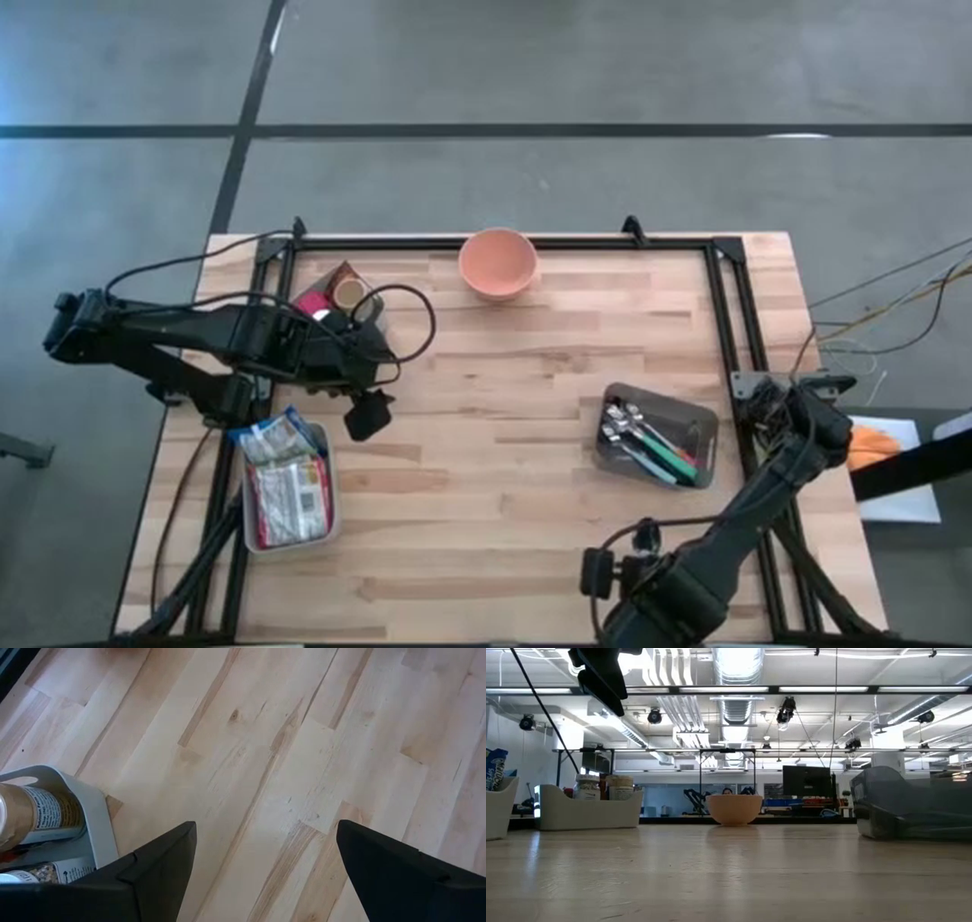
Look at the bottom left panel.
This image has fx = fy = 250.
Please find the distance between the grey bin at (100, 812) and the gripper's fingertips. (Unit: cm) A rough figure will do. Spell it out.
Twenty-four centimetres

